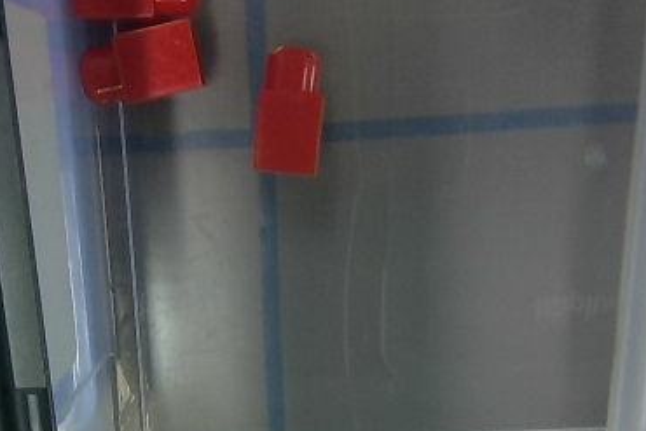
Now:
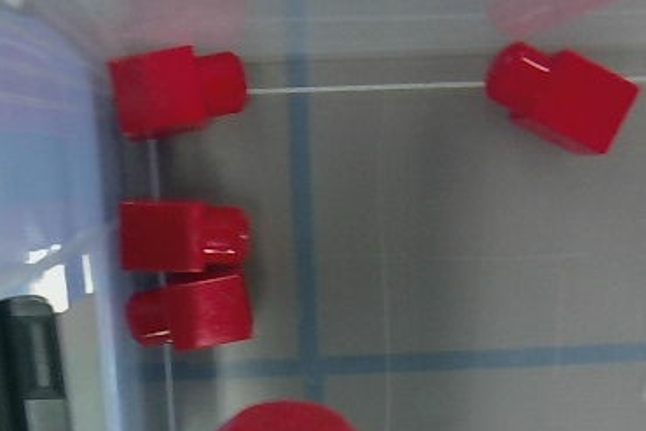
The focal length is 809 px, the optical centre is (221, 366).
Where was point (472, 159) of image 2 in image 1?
out of view
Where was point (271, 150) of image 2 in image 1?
out of view
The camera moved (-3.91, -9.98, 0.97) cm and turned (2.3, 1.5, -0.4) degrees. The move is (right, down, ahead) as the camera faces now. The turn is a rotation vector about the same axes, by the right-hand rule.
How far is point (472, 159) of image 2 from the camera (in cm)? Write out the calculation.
Same point in image 1: out of view, so can't triangulate
Depth by eye ≈ 38.5 cm
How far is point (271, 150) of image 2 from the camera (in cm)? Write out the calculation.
Same point in image 1: out of view, so can't triangulate
Depth by eye ≈ 38.3 cm
